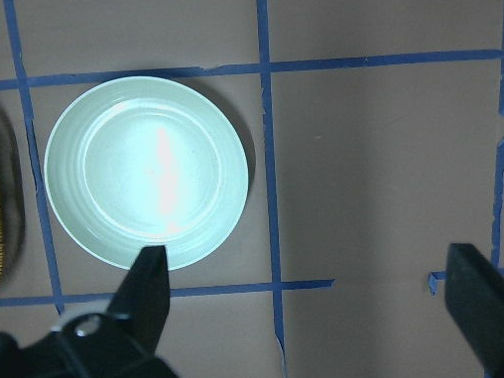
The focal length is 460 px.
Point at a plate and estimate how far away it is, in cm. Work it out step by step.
Pixel: (147, 164)
Opposite edges: (44, 170), (247, 175)
Size in the image = √((247 − 44)² + (175 − 170)²) = 203 px
Real size ≈ 19.8 cm
Depth = focal length × real size ÷ size in the image = 460 × 19.8 ÷ 203 = 44.9 cm
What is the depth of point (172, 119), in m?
0.46
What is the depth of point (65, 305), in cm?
50.5
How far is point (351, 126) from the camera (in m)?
0.47
